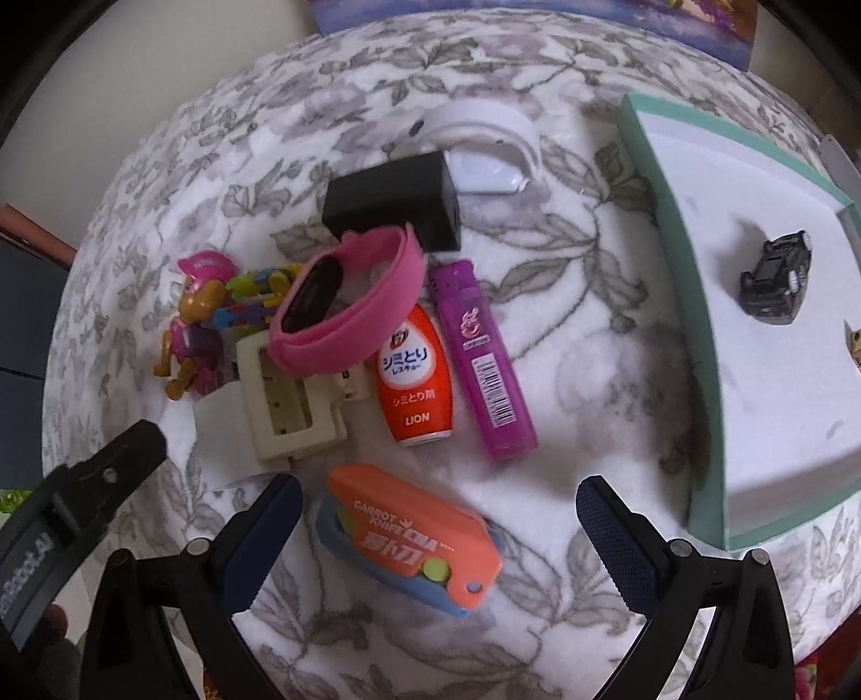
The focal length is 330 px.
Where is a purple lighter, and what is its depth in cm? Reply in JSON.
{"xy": [471, 331], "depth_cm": 12.3}
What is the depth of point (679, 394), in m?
0.114
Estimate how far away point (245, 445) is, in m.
0.117
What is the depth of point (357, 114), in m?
0.174
